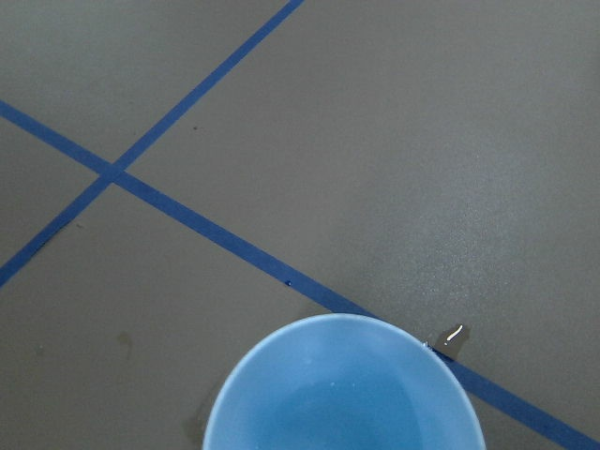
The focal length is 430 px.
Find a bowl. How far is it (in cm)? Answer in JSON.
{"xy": [332, 382], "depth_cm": 18.0}
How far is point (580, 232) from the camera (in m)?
0.244
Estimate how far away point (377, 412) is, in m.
0.180
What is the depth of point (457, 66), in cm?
31.6
